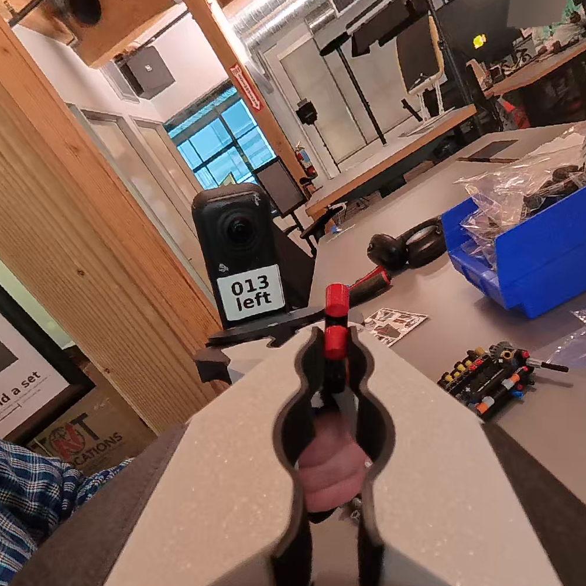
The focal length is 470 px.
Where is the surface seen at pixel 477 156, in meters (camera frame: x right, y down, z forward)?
(0.598, -0.413, 1.546)

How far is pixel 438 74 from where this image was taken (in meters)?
2.236

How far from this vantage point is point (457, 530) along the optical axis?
0.214ft

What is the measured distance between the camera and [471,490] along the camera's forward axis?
0.238 feet

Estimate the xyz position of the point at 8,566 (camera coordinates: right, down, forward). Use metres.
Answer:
(-0.172, 0.168, 0.278)

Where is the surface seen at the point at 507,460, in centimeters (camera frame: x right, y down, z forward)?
(4.0, 3.1, 7.9)

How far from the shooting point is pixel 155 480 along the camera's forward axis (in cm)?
7.9

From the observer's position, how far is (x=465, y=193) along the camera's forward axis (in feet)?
3.977

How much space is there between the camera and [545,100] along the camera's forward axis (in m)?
4.282

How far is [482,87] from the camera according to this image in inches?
200.11

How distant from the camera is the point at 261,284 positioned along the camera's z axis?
1.006 ft

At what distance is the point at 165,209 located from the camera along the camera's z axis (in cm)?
536.3
